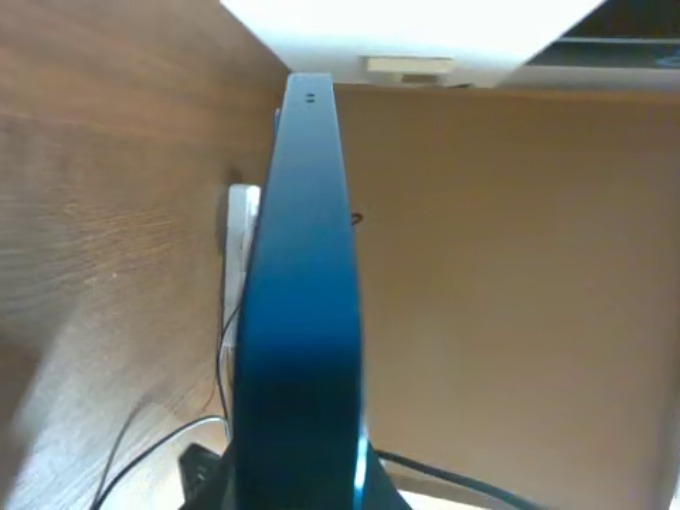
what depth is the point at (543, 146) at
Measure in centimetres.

87.1 centimetres

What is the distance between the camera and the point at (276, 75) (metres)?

0.701 metres

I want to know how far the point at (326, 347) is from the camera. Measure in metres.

0.064 metres

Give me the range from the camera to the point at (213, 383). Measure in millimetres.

556 millimetres

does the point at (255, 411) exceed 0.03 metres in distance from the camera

yep

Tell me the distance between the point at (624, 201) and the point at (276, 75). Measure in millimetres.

662 millimetres

